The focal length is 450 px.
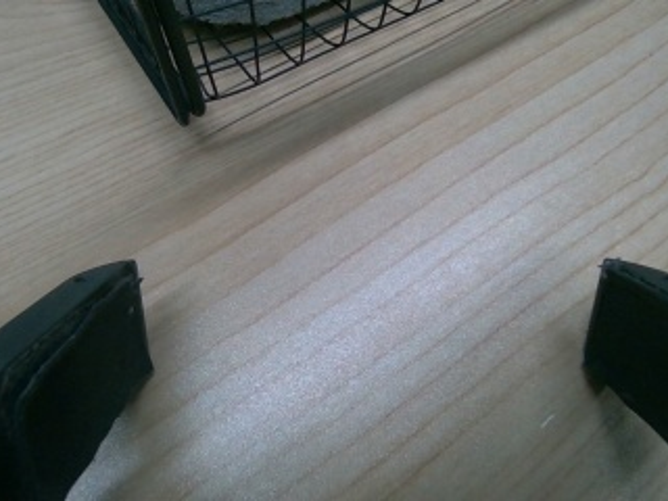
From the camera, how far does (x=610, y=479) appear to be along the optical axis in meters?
0.09

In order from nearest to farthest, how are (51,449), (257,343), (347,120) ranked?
(51,449)
(257,343)
(347,120)

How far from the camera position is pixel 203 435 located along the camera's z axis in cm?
9.1

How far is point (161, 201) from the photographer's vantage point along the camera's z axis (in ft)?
0.38

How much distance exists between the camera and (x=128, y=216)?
0.11 meters

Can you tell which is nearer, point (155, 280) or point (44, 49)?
point (155, 280)

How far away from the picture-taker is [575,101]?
5.22 inches

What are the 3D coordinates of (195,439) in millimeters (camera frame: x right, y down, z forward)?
(-28, 38, 90)

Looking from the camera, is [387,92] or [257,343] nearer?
[257,343]

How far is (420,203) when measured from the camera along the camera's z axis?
0.382 ft

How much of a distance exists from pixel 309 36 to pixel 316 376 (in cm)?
10.5

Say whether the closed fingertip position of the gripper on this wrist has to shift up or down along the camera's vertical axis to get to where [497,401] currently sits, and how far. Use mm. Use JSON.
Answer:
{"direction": "down", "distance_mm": 24}

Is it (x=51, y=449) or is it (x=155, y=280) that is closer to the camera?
(x=51, y=449)

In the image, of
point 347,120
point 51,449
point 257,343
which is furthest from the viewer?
point 347,120

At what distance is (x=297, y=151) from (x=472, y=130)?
49 millimetres

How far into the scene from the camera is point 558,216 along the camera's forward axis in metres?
0.12

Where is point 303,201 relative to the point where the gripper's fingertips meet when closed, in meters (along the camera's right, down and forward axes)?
(-0.013, -0.020, 0.002)

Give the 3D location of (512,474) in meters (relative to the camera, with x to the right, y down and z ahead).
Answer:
(0.035, 0.044, 0.089)

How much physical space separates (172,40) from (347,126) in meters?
0.05

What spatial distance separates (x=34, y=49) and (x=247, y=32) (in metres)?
0.07

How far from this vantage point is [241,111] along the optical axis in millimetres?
129

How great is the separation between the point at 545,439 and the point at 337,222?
0.07 metres

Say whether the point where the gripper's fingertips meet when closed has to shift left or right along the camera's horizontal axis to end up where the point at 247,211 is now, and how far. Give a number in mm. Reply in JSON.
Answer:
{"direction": "left", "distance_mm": 27}

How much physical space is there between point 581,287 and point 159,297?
98 mm

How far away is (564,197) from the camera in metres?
0.12

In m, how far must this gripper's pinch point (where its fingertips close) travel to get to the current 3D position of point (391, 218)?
0.02

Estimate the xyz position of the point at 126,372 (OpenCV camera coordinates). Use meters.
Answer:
(-0.036, 0.021, 0.077)
